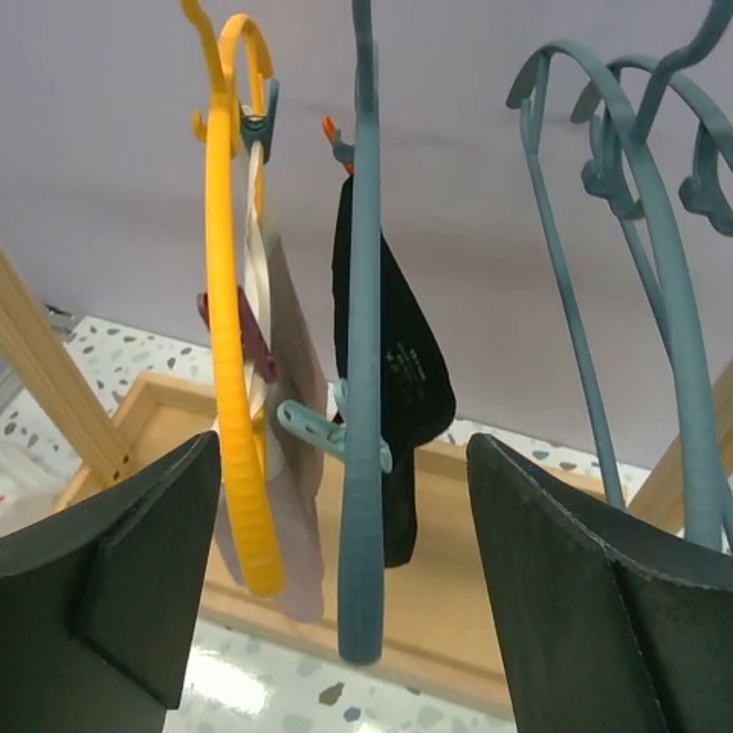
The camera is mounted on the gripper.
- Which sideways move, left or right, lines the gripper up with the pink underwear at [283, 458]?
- left
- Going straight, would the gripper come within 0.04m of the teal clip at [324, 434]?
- no
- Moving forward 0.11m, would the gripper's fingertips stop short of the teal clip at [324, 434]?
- no
